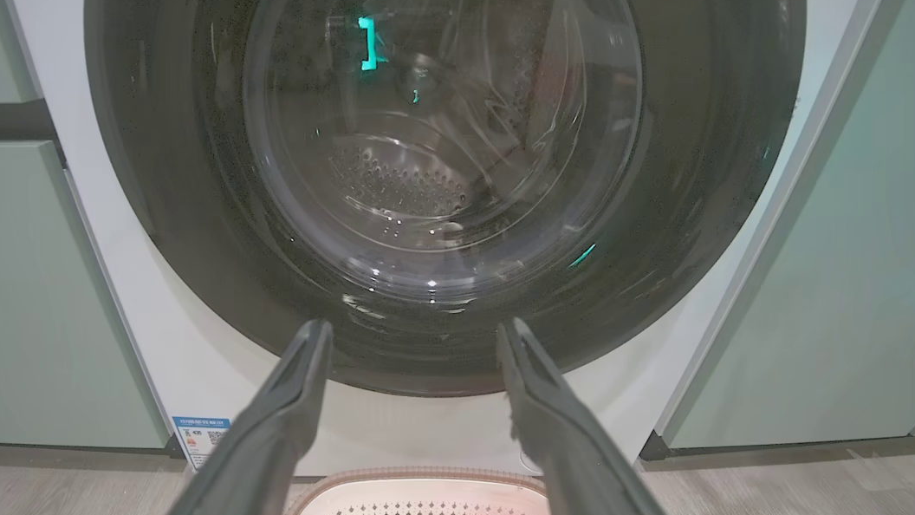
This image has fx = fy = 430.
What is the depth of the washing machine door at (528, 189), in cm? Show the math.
Physical span ≈ 47.7 cm
Edges: (123, 189), (762, 189)
Span in the image = 762 − 123 = 639 px
Depth = focal length × physical span ÷ span in the image = 430 × 47.7 ÷ 639 = 32.1 cm
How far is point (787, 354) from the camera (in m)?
0.49
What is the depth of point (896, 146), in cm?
35.2
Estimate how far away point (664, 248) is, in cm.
35.1
